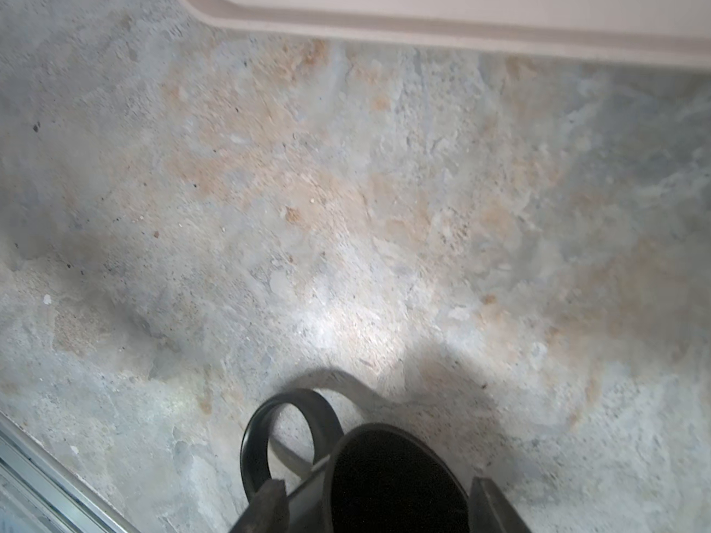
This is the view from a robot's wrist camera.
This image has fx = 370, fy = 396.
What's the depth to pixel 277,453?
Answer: 8 inches.
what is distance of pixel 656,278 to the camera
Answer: 5 inches.
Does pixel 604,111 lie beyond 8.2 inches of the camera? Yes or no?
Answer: No.
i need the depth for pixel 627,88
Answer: 5 inches.
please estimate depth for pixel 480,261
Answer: 6 inches.
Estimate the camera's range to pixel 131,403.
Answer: 10 inches.
